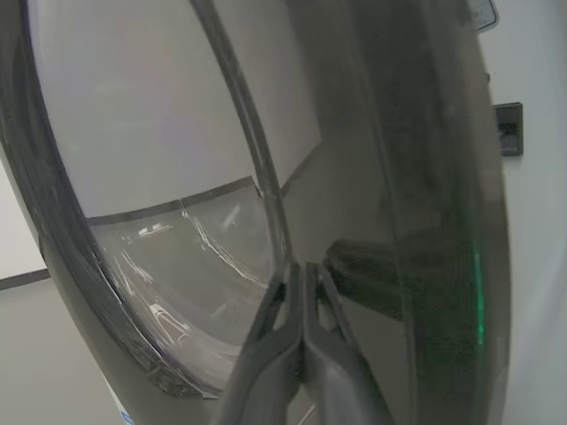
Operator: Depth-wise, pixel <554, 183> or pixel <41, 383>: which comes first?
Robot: pixel <554, 183>
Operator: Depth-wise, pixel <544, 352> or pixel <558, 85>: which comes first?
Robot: pixel <558, 85>
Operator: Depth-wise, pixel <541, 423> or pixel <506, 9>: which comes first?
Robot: pixel <506, 9>
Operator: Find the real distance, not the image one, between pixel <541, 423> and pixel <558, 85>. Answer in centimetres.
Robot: 13.5 cm
